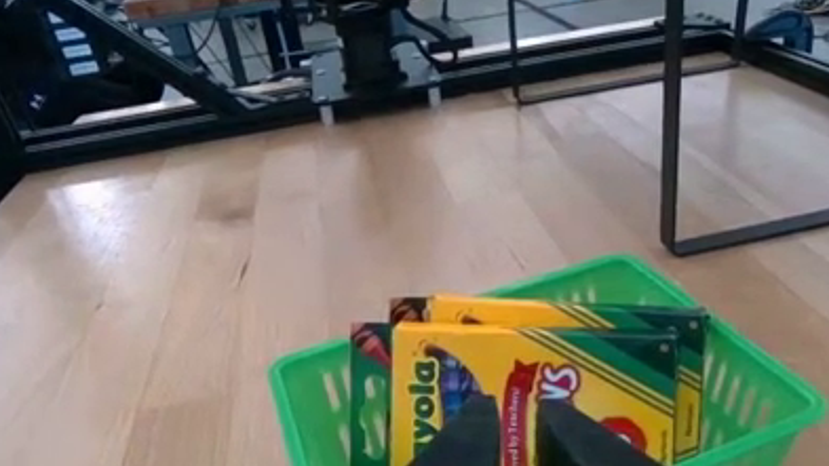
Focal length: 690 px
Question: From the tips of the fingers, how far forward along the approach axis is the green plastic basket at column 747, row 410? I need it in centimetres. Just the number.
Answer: 10.4

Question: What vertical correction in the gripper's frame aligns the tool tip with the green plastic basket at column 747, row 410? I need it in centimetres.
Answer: down by 5.4

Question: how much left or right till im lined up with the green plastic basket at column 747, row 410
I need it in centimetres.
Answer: right by 8.4

